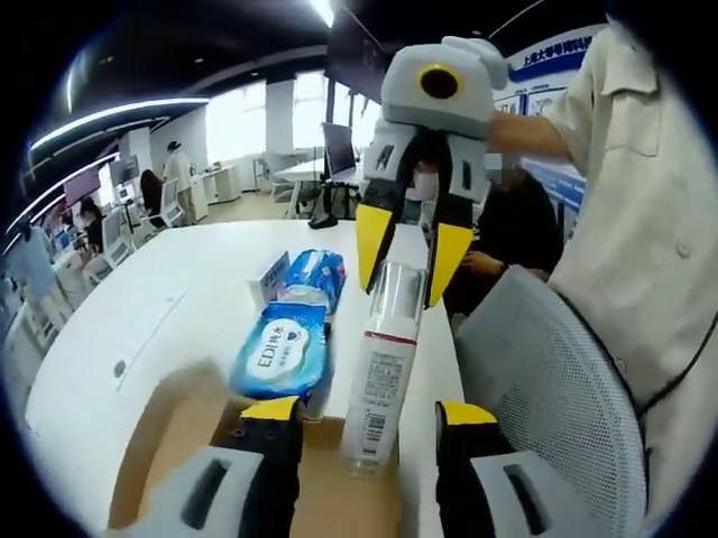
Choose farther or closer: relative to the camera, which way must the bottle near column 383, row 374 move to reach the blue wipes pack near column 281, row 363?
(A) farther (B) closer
A

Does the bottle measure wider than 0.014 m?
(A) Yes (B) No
A

